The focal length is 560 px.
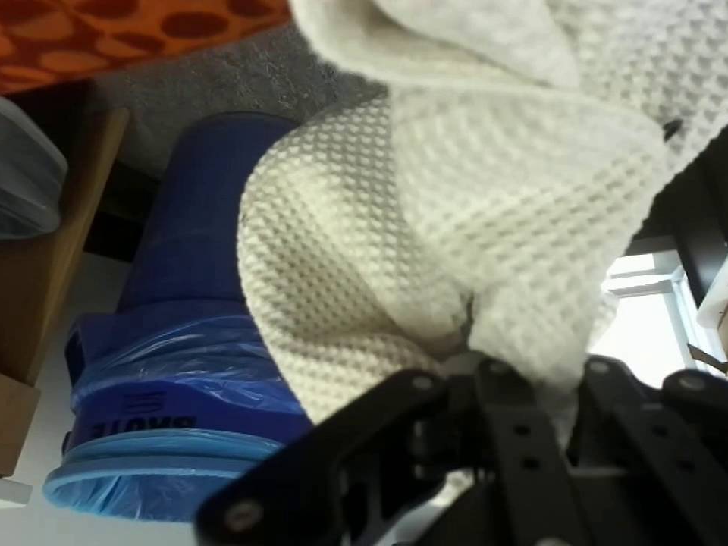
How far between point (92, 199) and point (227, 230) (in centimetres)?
28.6

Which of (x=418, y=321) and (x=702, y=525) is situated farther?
(x=418, y=321)

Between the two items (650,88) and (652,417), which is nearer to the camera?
(652,417)

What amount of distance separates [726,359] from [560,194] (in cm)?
128.1

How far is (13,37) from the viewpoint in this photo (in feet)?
0.363

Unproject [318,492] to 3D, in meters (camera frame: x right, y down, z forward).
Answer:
(-0.007, 0.035, 0.090)

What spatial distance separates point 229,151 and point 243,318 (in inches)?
15.13

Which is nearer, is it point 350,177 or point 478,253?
point 478,253

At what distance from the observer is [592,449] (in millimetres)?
115

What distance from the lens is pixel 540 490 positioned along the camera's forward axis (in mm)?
80

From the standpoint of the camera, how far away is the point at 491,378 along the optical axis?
122 millimetres

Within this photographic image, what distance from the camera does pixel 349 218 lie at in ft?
0.514

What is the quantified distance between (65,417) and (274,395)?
54.5 cm

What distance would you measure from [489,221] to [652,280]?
1.362m

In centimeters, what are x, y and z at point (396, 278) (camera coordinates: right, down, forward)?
(0.9, 0.2, 15.0)

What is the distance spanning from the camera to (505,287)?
0.129 m

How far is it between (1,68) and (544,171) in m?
0.117

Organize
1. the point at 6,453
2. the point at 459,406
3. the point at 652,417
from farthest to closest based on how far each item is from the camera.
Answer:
the point at 6,453 > the point at 459,406 > the point at 652,417

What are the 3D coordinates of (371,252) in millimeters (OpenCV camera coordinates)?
(2, -6, 153)

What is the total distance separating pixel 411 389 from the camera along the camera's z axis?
11.7cm

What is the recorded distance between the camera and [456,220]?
13.3 cm

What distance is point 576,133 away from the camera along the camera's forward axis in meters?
0.123

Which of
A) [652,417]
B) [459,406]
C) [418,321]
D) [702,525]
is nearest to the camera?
[702,525]
